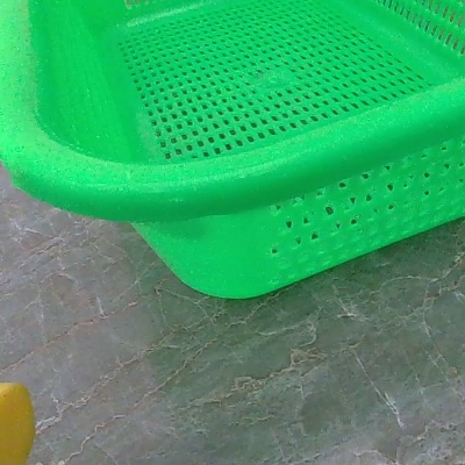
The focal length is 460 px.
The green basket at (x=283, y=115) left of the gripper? No.
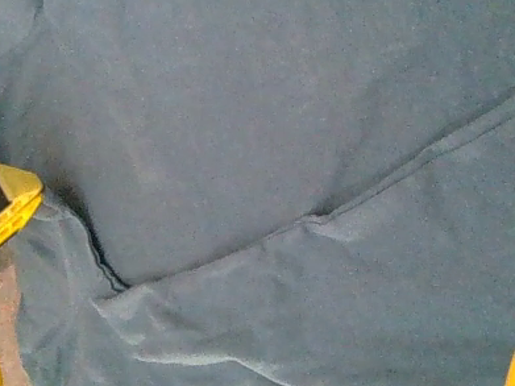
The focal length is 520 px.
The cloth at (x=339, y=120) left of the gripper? No.
